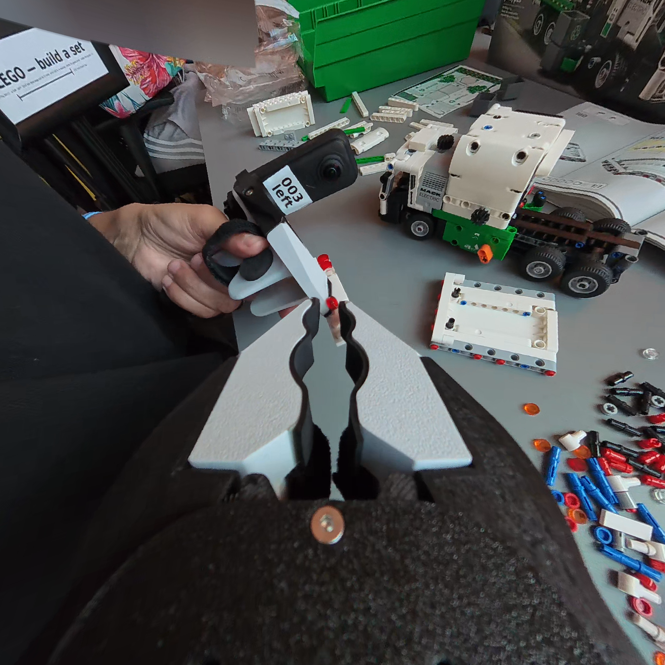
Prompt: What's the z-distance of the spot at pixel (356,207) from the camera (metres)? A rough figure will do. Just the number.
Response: 0.33

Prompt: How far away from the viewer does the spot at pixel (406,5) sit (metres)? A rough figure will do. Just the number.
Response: 0.41

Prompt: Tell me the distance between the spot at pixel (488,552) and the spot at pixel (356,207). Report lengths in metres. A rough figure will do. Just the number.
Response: 0.34

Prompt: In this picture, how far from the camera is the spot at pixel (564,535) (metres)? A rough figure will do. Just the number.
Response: 0.05

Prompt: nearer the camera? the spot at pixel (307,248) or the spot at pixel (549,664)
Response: spot at pixel (549,664)

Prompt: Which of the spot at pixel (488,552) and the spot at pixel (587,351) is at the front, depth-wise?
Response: spot at pixel (488,552)

